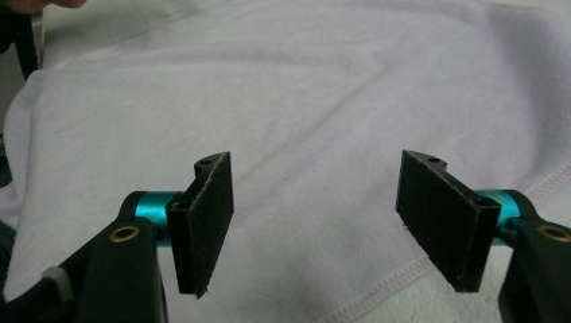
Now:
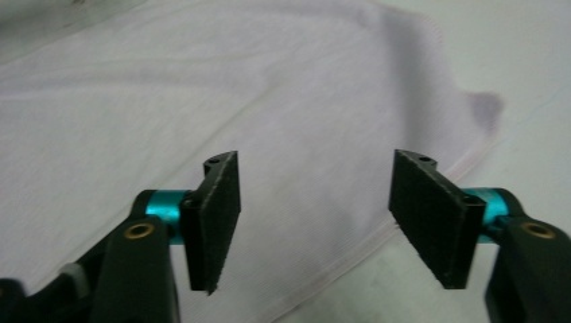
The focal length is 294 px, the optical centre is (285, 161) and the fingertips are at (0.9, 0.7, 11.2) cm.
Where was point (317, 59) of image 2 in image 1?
[426, 48]
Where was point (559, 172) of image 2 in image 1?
out of view
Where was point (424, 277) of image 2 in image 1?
out of view
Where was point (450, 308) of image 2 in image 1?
out of view
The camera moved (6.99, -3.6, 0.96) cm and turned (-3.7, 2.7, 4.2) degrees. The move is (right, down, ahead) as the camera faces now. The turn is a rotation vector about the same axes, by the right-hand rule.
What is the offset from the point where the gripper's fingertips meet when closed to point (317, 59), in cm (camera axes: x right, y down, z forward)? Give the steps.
Match in image 1: (426, 48)
Lens distortion: small
Corrected for the turn = (426, 48) rotated by (3.7, -2.7, -4.2) degrees = (404, 19)
Disparity in x = 404 - 317 = 87 px
Pixels from centre = 404 - 285 = 119 px
Depth = (focal length * move right - pixels from centre * move ahead) / disparity = (294 * 6.99 - 119 * 0.96) / 87 = (2055.06 - 114.24) / 87 = 1940.82 / 87 = 22.3 cm
Right of the camera = (x - centre x) * depth / focal length = (317 - 285) * 22.3 / 294 = 2.4 cm
Down from the camera = (y - centre y) * depth / focal length = (59 - 161) * 22.3 / 294 = -7.7 cm
From the fingertips = (right, down, depth) - fingertips = (2.4, -7.7, 22.3) - (0.9, 0.7, 11.2) = (1.5, -8.4, 11.1) cm
If I closed now, would that point be between the fingertips? no
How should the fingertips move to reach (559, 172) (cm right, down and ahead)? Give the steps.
Match in image 1: out of view, so can't triangulate
Depth by eye ≈ 14.8 cm
Right of the camera ≈ 14.0 cm
Down from the camera ≈ 0.6 cm
From the fingertips = (right, down, depth) - fingertips = (14.0, 0.6, 14.8) - (0.9, 0.7, 11.2) = (13.1, -0.1, 3.6) cm
If I closed now, would that point be between the fingertips? no
